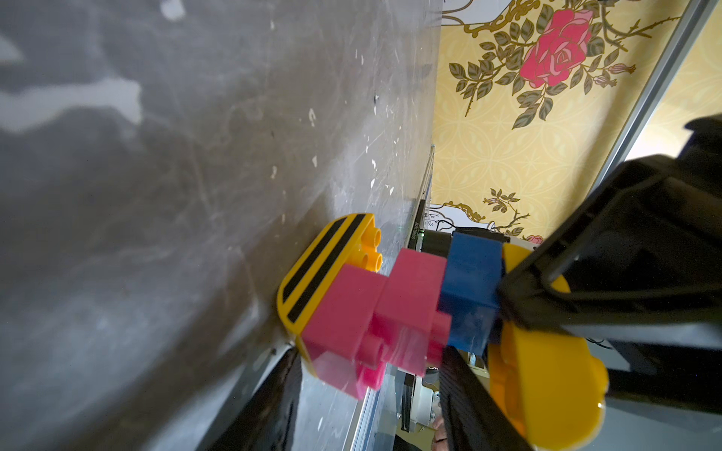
Query: Give the horizontal offset in the image from the fingertips to the pink bricks at <410, 297>. I need it in inches.
Result: right by 0.6 inches
Query: How far does the pink bricks at <410, 297> lie from the point of view of this shot, in inches?
Result: about 3.5 inches
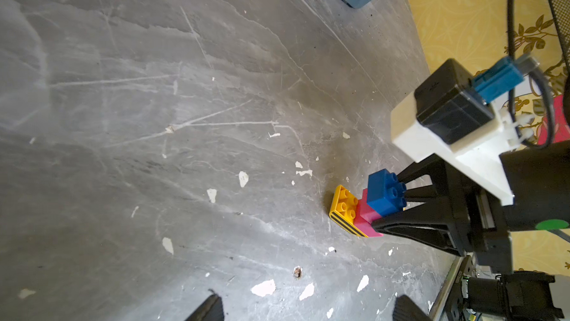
Query: Give the horizontal offset in the image from the fingertips to the blue brick at <383, 192>. I need it in inches.
Result: right by 2.8 inches
Query: How far does the blue brick at <383, 192> lie from the point of view of this shot, in inches?
Result: about 7.6 inches
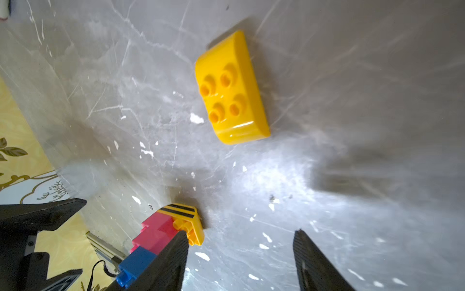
Query: How far does the loose yellow brick lie from the point of view of this shot, in inches?
Result: about 3.9 inches
